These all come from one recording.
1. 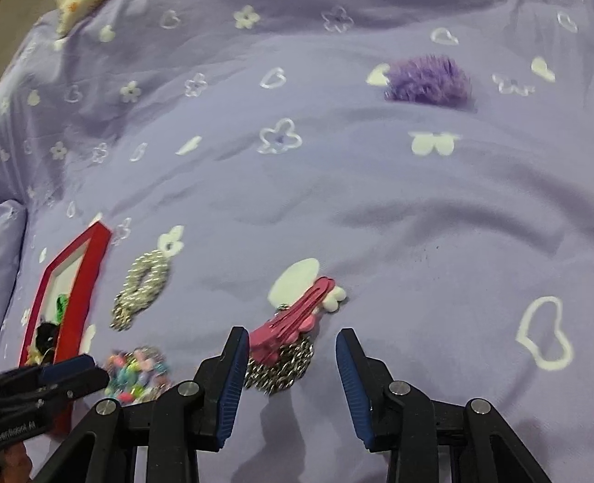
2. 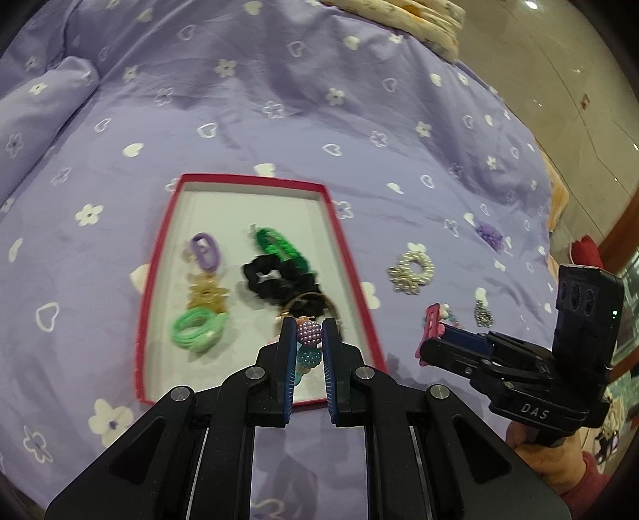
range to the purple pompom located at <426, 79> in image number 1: 0.192 meters.
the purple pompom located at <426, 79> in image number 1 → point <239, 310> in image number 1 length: 0.231 meters.
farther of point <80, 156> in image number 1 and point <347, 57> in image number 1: Point <80, 156> in image number 1.
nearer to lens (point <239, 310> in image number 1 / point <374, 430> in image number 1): Point <374, 430> in image number 1.
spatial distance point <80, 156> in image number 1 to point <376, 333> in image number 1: 0.634 meters.
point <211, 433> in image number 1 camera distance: 0.060 meters.
